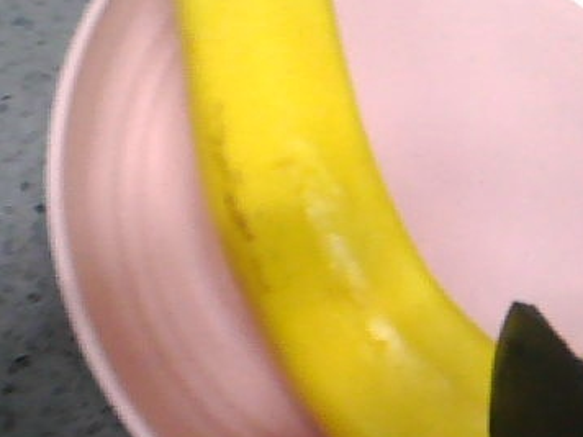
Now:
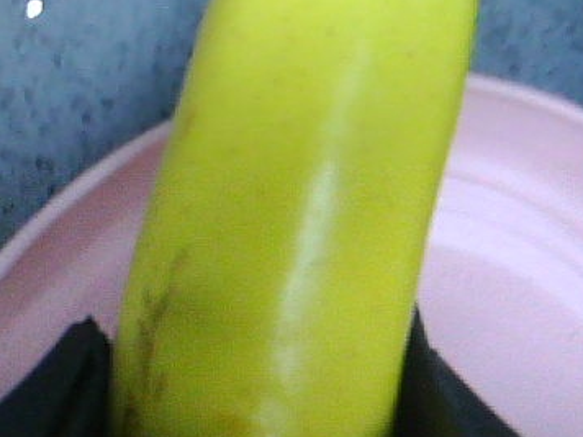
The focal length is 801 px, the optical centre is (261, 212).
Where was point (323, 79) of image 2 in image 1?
out of view
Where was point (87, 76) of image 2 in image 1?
out of view
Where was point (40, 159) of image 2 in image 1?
out of view
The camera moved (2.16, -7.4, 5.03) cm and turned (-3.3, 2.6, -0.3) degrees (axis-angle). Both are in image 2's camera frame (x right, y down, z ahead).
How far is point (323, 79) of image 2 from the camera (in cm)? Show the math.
In image 1: out of view, so can't triangulate
Estimated depth ~ 9.6 cm
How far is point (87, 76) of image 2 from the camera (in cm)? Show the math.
In image 1: out of view, so can't triangulate
Estimated depth ~ 18.1 cm
